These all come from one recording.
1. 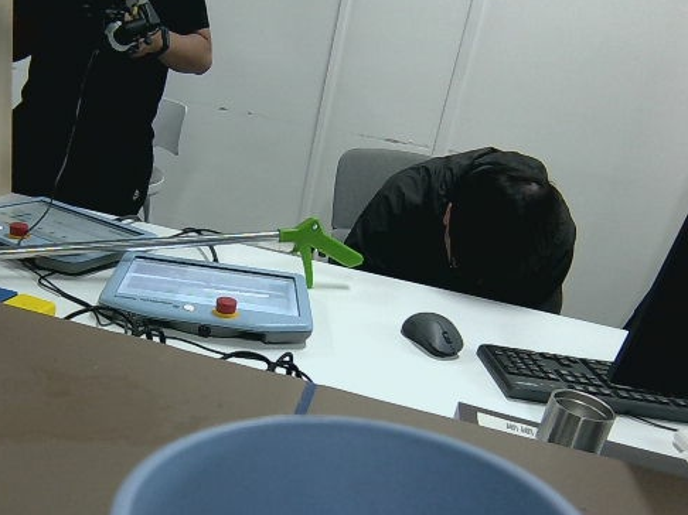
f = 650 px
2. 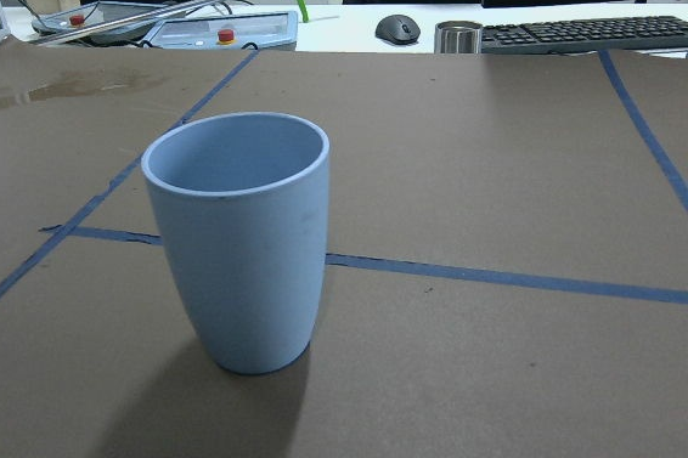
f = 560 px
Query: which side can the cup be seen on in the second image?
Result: Left.
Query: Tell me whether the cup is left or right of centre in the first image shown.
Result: Right.
